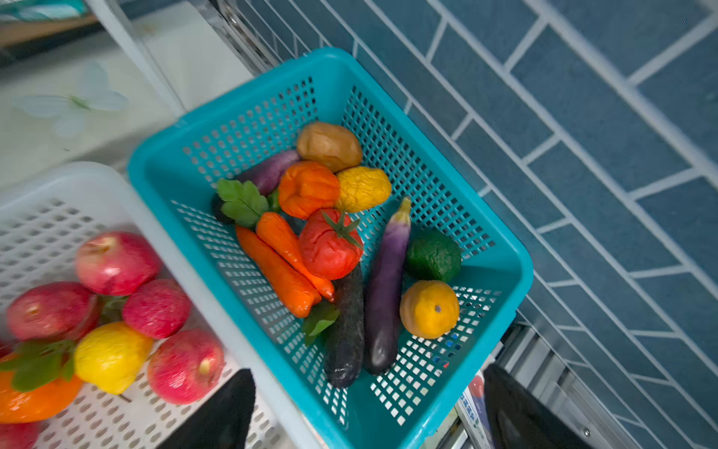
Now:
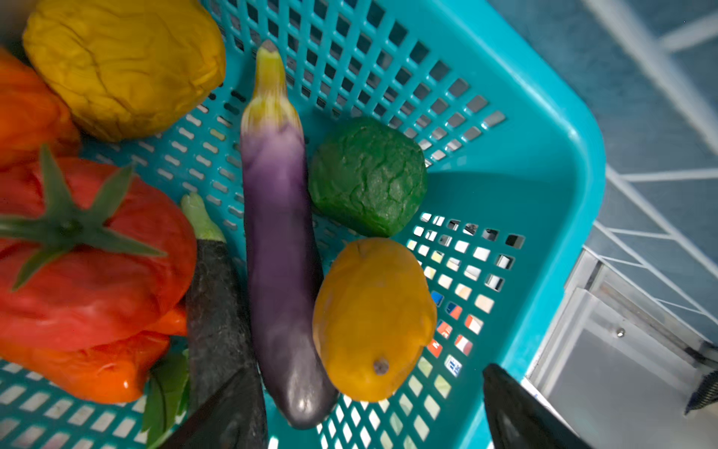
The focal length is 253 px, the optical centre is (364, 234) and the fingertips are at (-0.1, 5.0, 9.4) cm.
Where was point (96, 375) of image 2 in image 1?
[301, 293]
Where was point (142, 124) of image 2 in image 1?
[355, 208]
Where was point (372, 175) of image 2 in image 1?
[440, 250]
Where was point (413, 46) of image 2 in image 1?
[464, 212]
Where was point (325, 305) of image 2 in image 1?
[408, 299]
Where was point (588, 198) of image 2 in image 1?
[525, 281]
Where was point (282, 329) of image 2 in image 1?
[382, 305]
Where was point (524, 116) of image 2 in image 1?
[501, 244]
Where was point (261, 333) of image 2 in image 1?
[373, 304]
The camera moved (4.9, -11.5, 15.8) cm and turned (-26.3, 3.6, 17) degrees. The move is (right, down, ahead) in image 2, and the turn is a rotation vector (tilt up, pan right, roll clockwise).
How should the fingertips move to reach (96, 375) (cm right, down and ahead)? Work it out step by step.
Match in image 1: (301, 293)
Lens distortion: small
With the camera's turn undone = (301, 293) rotated by (26.3, -3.6, -17) degrees = (288, 195)
Disparity in x = 288 - 96 = 192 px
Pixels from centre = 288 - 364 = -76 px
Depth = (focal length · move right - pixels from centre · move ahead) / disparity = (253 · 4.9 - (-76) · 15.8) / 192 = (1239.7 - (-1200.8)) / 192 = 2440.5 / 192 = 12.7 cm
Right of the camera ≈ -13.6 cm
Down from the camera ≈ 6.6 cm
From the fingertips = (right, down, depth) - fingertips = (-13.6, 6.6, 12.7) - (-0.1, 5.0, 9.4) = (-13.5, 1.6, 3.3) cm
Between the fingers? no
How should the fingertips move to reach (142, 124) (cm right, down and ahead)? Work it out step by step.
Match in image 1: (355, 208)
Lens distortion: small
With the camera's turn undone = (355, 208) rotated by (26.3, -3.6, -17) degrees = (308, 84)
Disparity in x = 308 - 142 = 166 px
Pixels from centre = 308 - 364 = -56 px
Depth = (focal length · move right - pixels from centre · move ahead) / disparity = (253 · 4.9 - (-56) · 15.8) / 166 = (1239.7 - (-884.8)) / 166 = 2124.5 / 166 = 12.8 cm
Right of the camera ≈ -11.3 cm
Down from the camera ≈ -5.3 cm
From the fingertips = (right, down, depth) - fingertips = (-11.3, -5.3, 12.8) - (-0.1, 5.0, 9.4) = (-11.2, -10.3, 3.4) cm
Between the fingers? no
